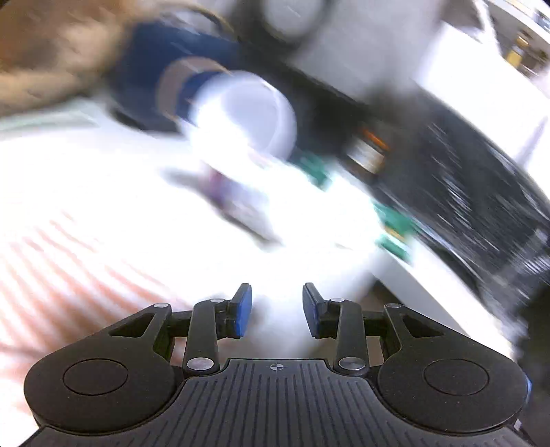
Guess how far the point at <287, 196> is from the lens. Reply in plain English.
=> The camera is separated from the point at <287, 196> by 283 mm.
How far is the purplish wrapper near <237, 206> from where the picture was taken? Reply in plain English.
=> Looking through the camera, the purplish wrapper near <237, 206> is about 269 mm away.
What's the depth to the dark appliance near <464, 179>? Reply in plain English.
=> The depth of the dark appliance near <464, 179> is 405 mm.
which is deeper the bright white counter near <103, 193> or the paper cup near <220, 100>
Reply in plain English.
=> In this photo, of the bright white counter near <103, 193> and the paper cup near <220, 100>, the more distant one is the paper cup.
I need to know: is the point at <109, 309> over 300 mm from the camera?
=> no
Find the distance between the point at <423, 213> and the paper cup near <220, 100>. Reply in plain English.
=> The distance separating the point at <423, 213> and the paper cup near <220, 100> is roughly 453 mm.
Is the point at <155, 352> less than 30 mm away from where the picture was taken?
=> no
